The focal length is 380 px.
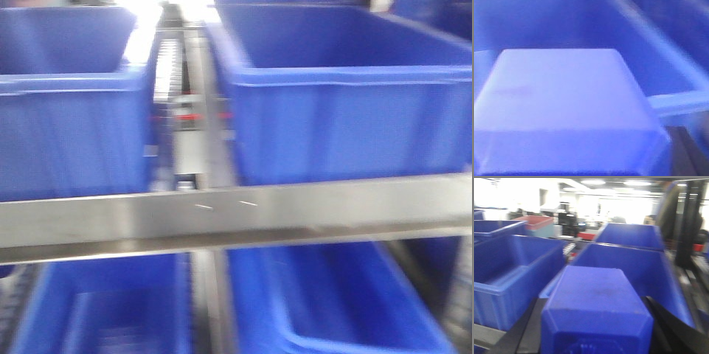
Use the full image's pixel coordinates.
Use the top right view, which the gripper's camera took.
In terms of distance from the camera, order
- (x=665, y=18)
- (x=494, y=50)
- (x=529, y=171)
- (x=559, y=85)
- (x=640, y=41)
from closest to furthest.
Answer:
1. (x=529, y=171)
2. (x=559, y=85)
3. (x=640, y=41)
4. (x=665, y=18)
5. (x=494, y=50)

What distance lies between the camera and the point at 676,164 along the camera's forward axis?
98 millimetres

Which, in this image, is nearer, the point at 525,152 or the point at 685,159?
the point at 525,152

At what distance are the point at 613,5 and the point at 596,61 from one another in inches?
21.42

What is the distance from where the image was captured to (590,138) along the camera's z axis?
7.7 centimetres

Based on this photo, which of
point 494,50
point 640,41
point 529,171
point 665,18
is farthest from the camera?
point 494,50

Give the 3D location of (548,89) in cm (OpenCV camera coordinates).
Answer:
(-1.1, 0.0, 9.4)

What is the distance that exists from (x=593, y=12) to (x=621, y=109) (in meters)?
0.664

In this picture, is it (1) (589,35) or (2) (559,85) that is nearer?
(2) (559,85)

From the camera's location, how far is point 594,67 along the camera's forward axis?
10.7 centimetres

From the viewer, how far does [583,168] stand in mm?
71

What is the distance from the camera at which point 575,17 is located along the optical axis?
2.681ft

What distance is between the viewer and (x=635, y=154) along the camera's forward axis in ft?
0.241

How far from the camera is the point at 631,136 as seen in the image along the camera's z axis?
0.254 feet

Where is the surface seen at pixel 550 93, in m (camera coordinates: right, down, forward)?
(-0.010, 0.001, 0.092)

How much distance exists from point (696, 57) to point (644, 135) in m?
0.604

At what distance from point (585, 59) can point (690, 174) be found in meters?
0.043

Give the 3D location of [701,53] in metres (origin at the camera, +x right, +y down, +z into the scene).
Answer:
(0.177, -0.057, 0.644)

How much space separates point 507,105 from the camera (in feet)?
0.284

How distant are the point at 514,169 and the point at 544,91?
28 millimetres

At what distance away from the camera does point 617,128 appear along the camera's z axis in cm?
7.9

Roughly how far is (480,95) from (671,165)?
0.050 metres

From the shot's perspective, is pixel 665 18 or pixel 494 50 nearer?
pixel 665 18
